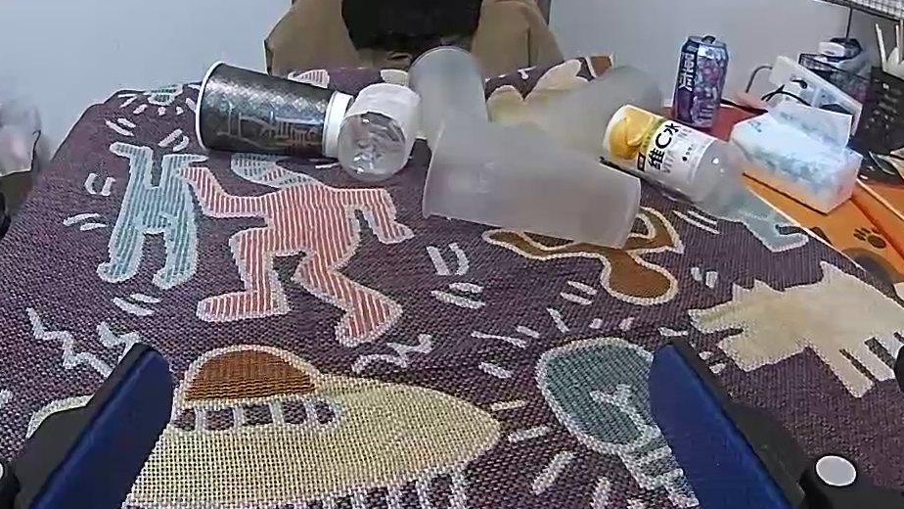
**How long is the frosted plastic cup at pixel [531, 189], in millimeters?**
155 mm.

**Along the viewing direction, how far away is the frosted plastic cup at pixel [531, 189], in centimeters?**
About 43.2 cm.

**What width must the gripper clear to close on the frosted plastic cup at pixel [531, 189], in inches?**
Around 3.0 in across.

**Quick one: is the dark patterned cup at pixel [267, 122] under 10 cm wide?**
yes

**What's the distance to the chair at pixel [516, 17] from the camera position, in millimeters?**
About 1074 mm.

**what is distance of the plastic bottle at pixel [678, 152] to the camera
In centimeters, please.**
Estimated at 50.1 cm.

